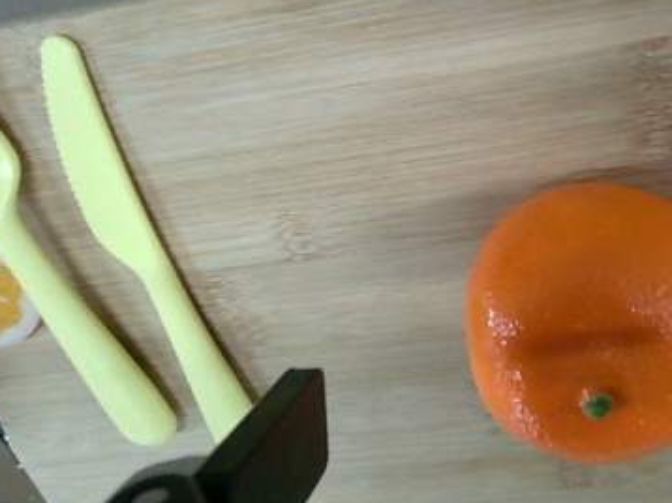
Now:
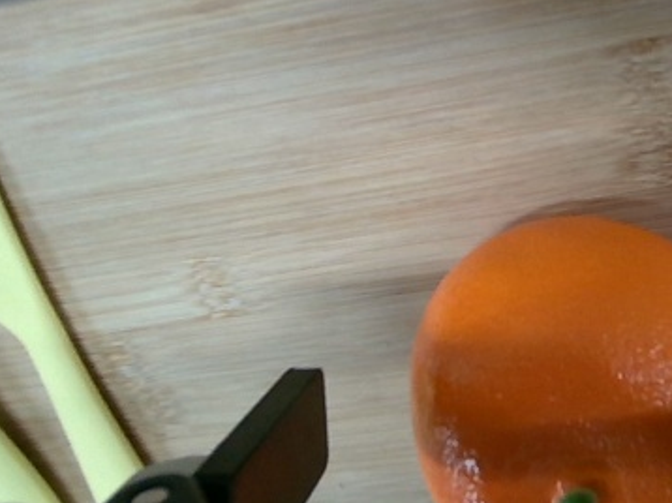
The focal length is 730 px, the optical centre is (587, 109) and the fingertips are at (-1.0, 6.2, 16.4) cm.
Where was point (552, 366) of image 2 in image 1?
[581, 301]
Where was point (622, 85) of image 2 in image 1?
[637, 75]
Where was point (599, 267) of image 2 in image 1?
[617, 227]
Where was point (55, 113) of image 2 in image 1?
[166, 92]
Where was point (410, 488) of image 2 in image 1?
[455, 401]
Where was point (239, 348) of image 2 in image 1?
[315, 285]
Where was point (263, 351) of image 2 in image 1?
[335, 288]
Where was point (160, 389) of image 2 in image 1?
[249, 317]
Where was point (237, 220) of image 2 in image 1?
[315, 181]
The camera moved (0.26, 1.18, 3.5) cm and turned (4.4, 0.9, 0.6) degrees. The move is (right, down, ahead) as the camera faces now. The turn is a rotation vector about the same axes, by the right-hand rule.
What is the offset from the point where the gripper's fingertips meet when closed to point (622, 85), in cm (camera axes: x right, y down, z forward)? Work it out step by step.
Same point in image 1: (637, 75)
Lens distortion: small
Corrected for the turn = (637, 75) rotated by (-4.4, -0.9, -0.6) degrees = (625, 131)
Disparity in y = 131 - 85 = 46 px
Pixels from centre = 131 - 109 = 22 px
Depth = (focal length * move down - pixels from centre * move ahead) / disparity = (730 * 1.18 - 22 * 3.5) / 46 = (861.4 - 77) / 46 = 784.4 / 46 = 17.1 cm
Right of the camera = (x - centre x) * depth / focal length = (622 - 587) * 17.1 / 730 = 0.8 cm
Down from the camera = (y - centre y) * depth / focal length = (85 - 109) * 17.1 / 730 = -0.6 cm
From the fingertips = (right, down, depth) - fingertips = (0.8, -0.6, 17.1) - (-1.0, 6.2, 16.4) = (1.8, -6.8, 0.7) cm
Would closing now pinch that exact spot? no
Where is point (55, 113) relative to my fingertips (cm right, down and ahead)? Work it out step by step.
Same point in image 1: (166, 92)
Lens distortion: small
Corrected for the turn = (166, 92) rotated by (-4.4, -0.9, -0.6) degrees = (150, 153)
Disparity in x = 150 - 55 = 95 px
Pixels from centre = 150 - 587 = -437 px
Depth = (focal length * move right - pixels from centre * move ahead) / disparity = (730 * 0.26 - (-437) * 3.5) / 95 = (189.8 - (-1529.5)) / 95 = 1719.3 / 95 = 18.1 cm
Right of the camera: about -13.4 cm
Down from the camera: about 0.1 cm
From the fingertips = (right, down, depth) - fingertips = (-13.4, 0.1, 18.1) - (-1.0, 6.2, 16.4) = (-12.4, -6.1, 1.7) cm
Would closing now pinch that exact spot? no
